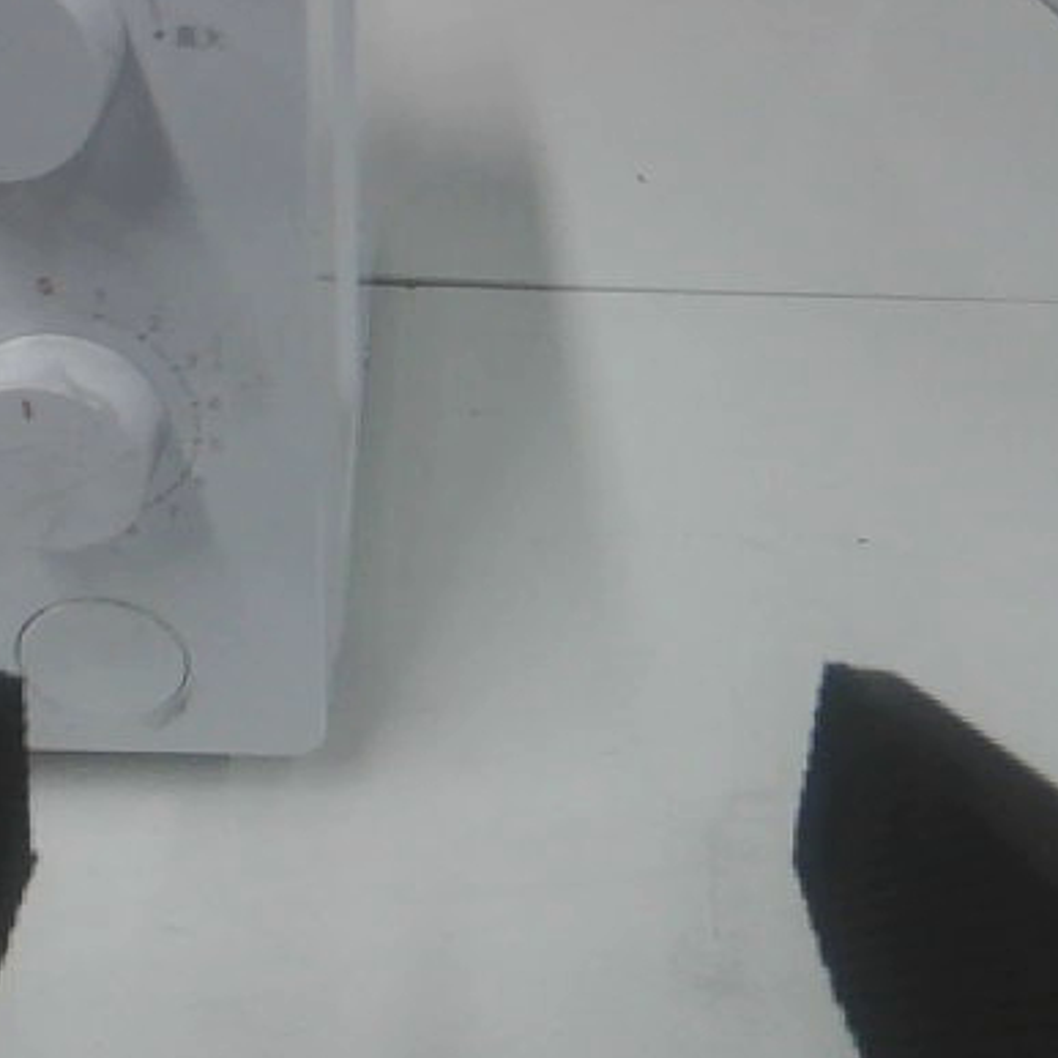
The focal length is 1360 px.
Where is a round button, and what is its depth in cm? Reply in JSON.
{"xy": [102, 662], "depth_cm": 28.9}
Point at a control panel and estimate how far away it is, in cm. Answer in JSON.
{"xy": [239, 170], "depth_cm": 22.5}
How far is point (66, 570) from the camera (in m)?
0.274
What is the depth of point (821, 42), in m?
0.749
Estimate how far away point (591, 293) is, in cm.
51.6
